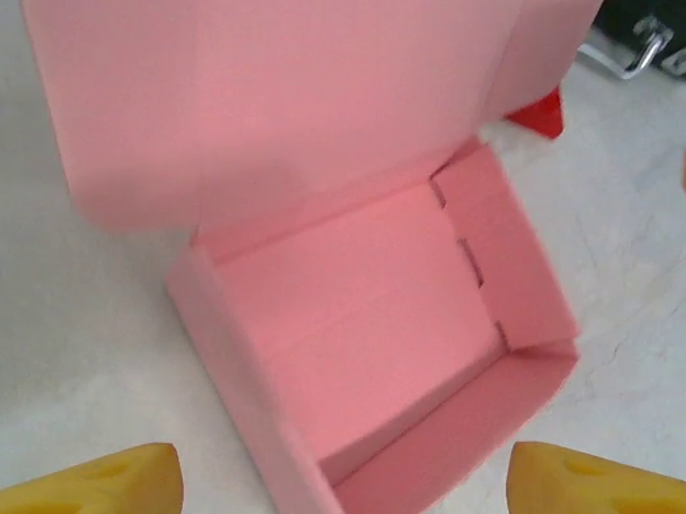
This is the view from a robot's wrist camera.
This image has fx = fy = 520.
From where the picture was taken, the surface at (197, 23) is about 0.111 m away.
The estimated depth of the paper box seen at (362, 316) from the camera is 0.229 m.
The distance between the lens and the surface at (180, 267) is 0.171 m.
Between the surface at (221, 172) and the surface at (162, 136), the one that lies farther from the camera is the surface at (221, 172).
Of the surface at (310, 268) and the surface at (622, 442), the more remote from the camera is the surface at (622, 442).
